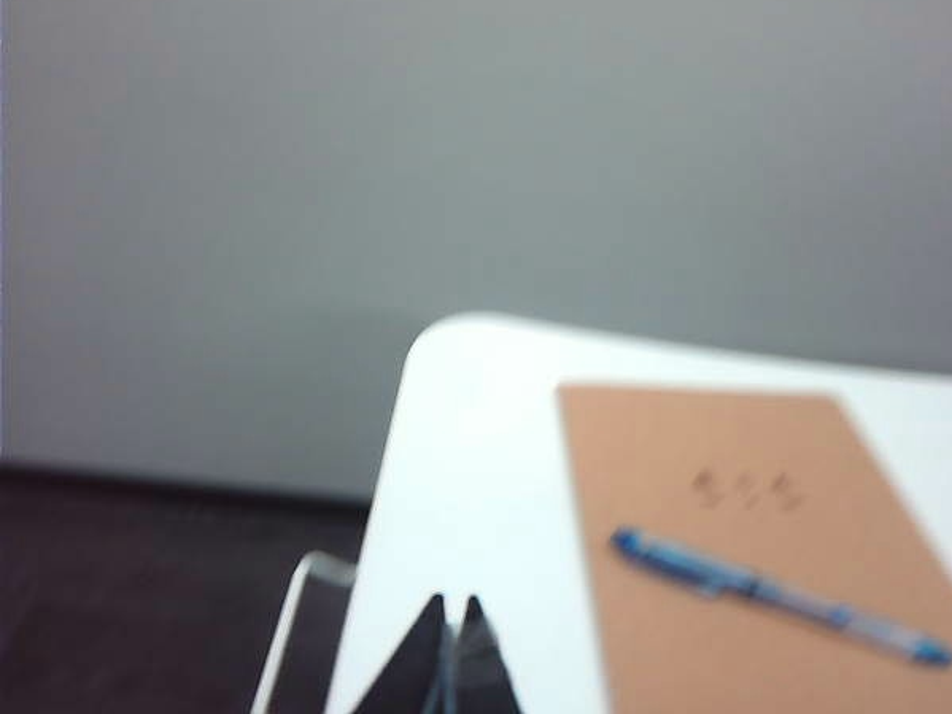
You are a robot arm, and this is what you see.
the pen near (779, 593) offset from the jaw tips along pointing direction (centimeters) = 16.6
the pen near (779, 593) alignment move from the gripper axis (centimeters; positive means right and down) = [+12.3, +18.1]
